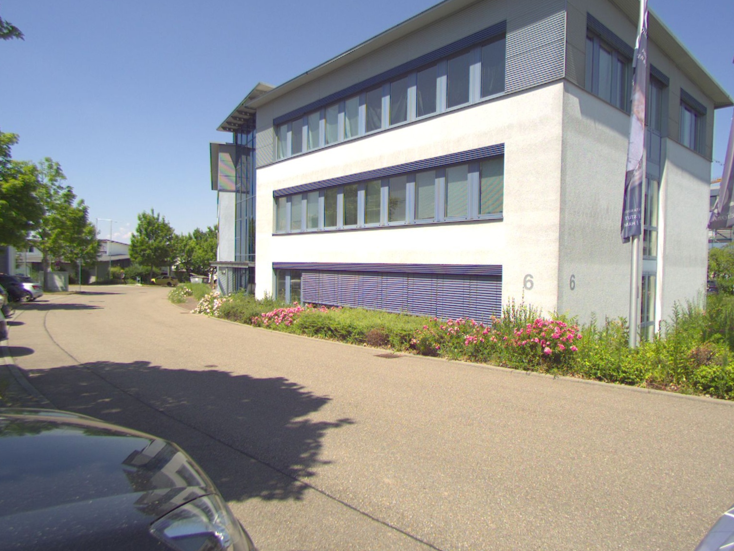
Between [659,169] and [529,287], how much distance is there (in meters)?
8.17

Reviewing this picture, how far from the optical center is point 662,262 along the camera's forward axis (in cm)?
1712

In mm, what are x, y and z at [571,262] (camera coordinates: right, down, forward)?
(5217, -320, 12341)

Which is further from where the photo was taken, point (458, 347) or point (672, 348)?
point (458, 347)

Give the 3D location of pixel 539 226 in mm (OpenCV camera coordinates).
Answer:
(4416, -1207, 12374)

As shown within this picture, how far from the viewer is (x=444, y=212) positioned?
14.9 meters

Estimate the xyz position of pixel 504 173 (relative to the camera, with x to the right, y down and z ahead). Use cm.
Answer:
(381, -273, 1338)

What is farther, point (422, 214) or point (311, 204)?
point (311, 204)

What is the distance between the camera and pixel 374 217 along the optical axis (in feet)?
57.1

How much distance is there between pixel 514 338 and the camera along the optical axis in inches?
350

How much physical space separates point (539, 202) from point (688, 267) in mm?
10210

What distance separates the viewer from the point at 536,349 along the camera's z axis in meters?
8.47

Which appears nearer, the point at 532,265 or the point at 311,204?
the point at 532,265

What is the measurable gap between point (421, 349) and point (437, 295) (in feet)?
15.6

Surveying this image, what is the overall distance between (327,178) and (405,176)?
400cm

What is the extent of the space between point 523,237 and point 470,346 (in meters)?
4.36

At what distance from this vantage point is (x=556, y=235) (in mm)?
12043

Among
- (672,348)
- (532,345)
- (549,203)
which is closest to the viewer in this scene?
(672,348)

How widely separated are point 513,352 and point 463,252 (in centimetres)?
554

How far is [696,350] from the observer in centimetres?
745

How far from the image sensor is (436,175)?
1503 cm

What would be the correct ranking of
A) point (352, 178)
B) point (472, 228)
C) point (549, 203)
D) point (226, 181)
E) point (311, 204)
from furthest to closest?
point (226, 181), point (311, 204), point (352, 178), point (472, 228), point (549, 203)

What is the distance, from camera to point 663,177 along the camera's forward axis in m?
17.0
